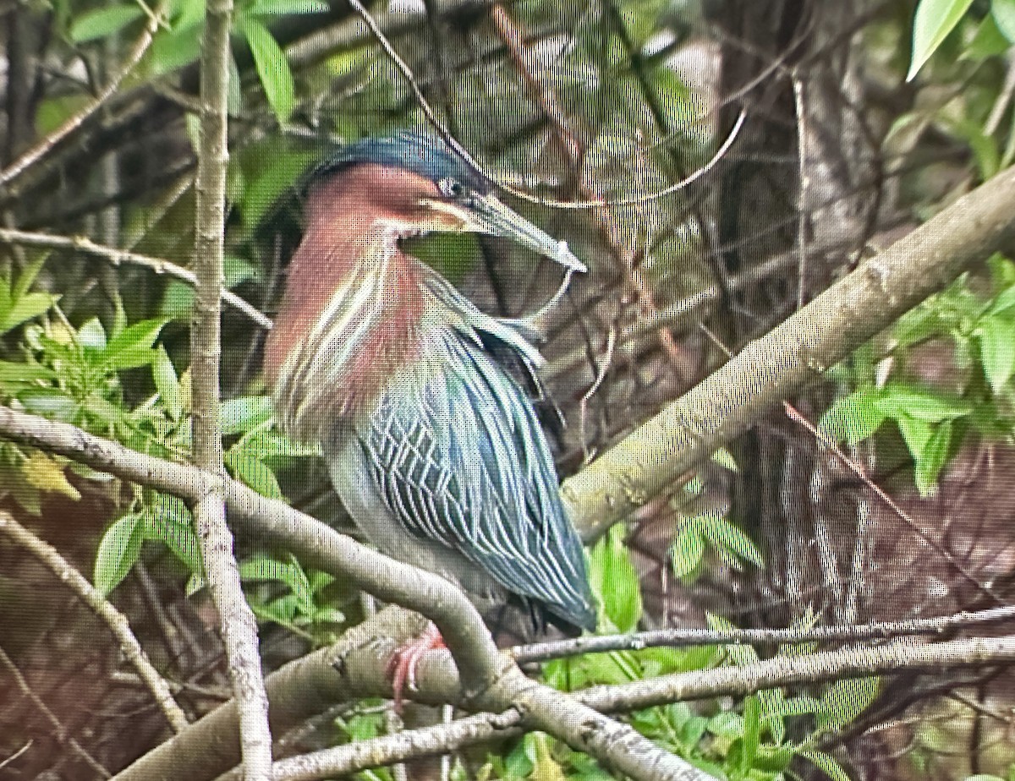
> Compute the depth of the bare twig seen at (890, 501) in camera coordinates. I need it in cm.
~67.8 cm.
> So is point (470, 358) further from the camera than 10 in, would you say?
Yes.
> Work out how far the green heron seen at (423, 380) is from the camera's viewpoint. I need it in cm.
~68.0 cm.
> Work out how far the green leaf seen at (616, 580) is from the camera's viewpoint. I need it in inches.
~27.1 in.
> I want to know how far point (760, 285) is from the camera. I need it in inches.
~26.8 in.
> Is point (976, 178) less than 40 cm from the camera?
No.
